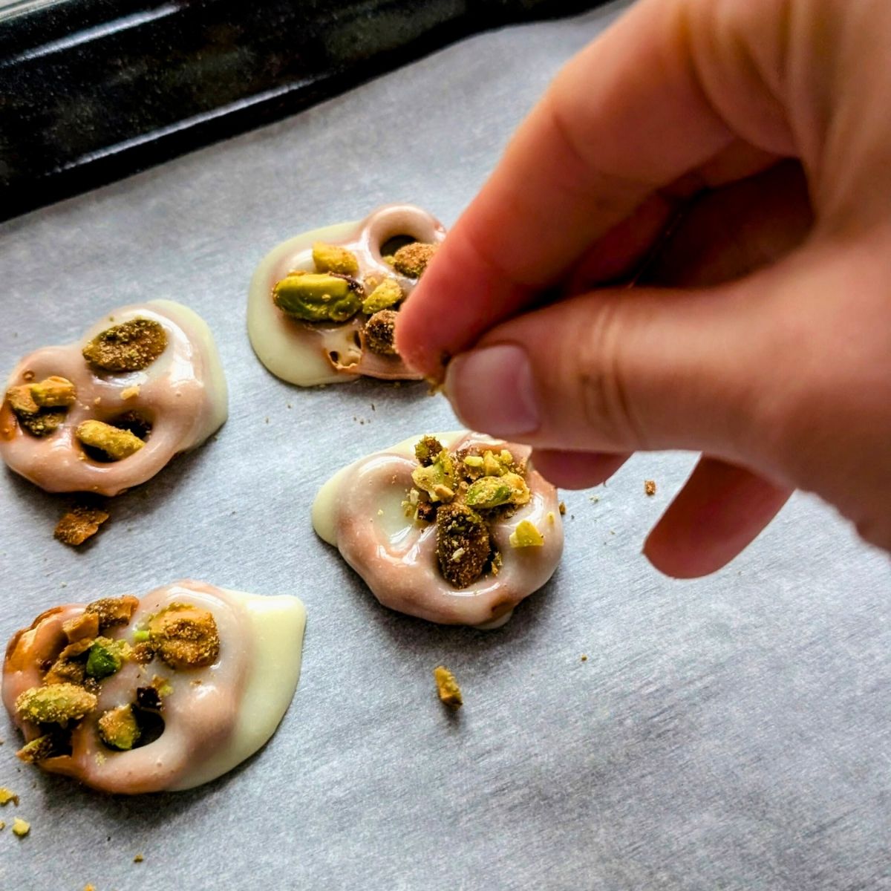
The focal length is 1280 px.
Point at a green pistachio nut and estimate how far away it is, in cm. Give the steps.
Position in the image: (317, 297)
Edge pixels: (272, 293), (361, 301)
Size in pixels = √((361 - 272)² + (301 - 293)²) = 89 px
True size ≈ 1.7 cm
Depth = focal length × true size / size in pixels = 1280 × 1.7 / 89 = 24.4 cm
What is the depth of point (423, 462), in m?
0.23
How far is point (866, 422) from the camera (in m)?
0.14
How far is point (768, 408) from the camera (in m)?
0.15
